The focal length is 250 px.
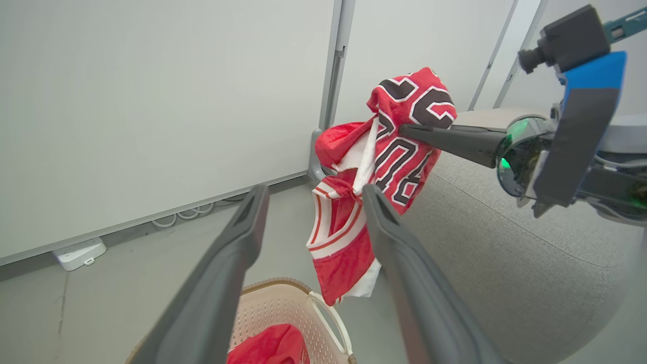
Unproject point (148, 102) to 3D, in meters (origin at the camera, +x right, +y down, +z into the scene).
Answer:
(-0.370, -0.152, 0.516)

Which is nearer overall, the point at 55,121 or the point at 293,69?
the point at 55,121

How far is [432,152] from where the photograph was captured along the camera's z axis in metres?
0.215

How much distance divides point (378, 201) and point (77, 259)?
2.617 ft

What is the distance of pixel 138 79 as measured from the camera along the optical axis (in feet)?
1.593

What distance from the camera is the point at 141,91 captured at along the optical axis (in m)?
0.498

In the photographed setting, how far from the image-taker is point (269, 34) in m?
0.598

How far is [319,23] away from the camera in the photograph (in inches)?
26.08

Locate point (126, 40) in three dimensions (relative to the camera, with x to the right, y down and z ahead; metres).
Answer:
(-0.367, -0.251, 0.444)

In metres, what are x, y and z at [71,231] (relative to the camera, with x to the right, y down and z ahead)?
(-0.576, 0.133, 0.539)

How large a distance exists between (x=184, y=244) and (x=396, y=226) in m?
0.740

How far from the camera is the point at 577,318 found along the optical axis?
31.5 cm

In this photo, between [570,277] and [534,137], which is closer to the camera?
[534,137]

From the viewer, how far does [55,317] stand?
468 mm

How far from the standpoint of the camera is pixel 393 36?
83.7 cm

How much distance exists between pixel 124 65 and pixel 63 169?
0.248 meters

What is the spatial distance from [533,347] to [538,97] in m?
1.256

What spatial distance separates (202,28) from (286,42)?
0.204 meters

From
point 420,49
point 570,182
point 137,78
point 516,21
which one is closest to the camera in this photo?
point 570,182

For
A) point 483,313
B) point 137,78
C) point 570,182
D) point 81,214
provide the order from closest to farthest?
point 570,182, point 483,313, point 137,78, point 81,214

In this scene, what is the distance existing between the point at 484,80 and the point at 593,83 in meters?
1.537

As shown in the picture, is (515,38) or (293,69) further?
(515,38)

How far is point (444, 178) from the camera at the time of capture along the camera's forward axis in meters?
0.461
